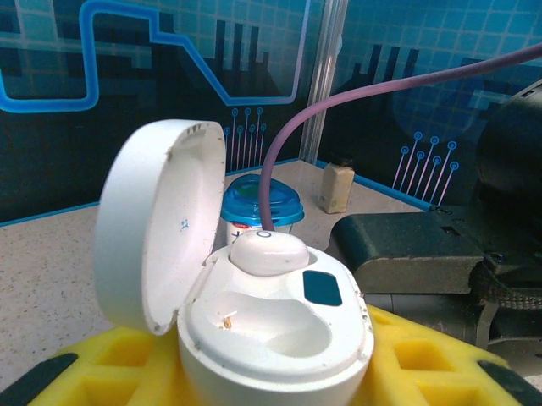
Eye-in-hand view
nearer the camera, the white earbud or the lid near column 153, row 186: the lid
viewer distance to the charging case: 6.5 cm
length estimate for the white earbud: 2.0 cm
